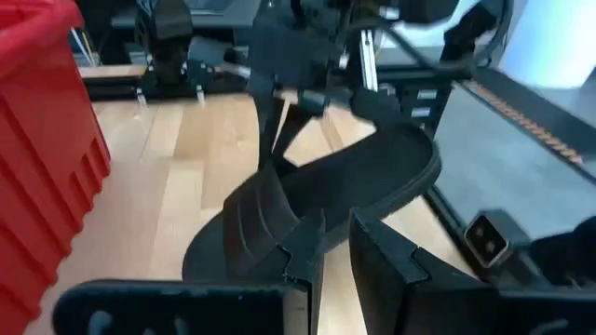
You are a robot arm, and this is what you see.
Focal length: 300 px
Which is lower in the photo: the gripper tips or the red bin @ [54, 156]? The gripper tips are lower in the photo.
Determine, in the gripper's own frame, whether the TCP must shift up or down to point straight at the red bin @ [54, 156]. The gripper should go down.
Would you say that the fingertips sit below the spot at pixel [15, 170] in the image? Yes.
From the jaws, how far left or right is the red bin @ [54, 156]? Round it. Roughly 0.25 meters to the left.
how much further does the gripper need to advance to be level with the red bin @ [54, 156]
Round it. Roughly 0.18 meters ahead of the tips.
